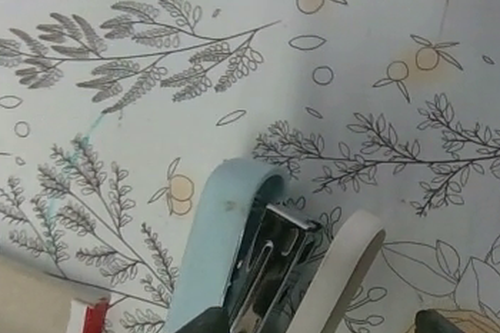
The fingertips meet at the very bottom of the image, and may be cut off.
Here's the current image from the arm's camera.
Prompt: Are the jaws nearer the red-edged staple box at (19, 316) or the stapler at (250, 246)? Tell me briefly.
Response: Go with the stapler.

